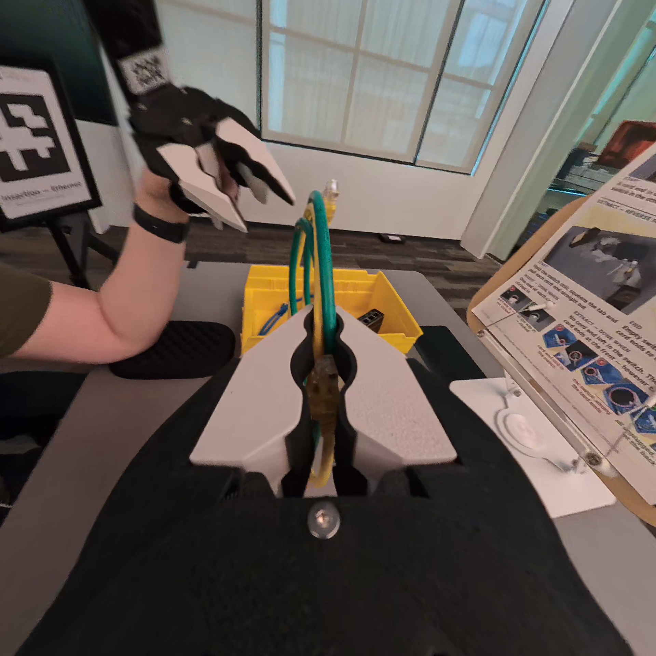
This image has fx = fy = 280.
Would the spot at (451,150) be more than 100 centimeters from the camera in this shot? yes
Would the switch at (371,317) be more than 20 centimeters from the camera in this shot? yes
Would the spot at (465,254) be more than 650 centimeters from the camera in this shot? no
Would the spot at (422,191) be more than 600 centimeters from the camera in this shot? no
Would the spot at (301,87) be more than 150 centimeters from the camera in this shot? yes
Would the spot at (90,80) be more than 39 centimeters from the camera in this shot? yes
